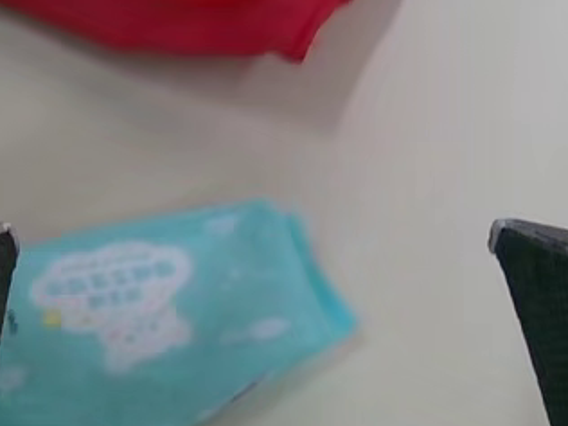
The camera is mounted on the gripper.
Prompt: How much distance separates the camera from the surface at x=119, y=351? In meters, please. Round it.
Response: 0.15 m

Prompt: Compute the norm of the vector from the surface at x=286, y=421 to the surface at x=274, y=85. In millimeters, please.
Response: 117 mm

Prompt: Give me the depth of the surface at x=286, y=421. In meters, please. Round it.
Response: 0.17 m

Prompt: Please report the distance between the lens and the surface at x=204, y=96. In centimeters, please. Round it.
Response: 23 cm

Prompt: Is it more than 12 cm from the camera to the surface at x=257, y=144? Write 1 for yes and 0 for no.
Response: 1

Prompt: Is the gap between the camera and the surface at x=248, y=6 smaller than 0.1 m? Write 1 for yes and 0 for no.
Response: 0

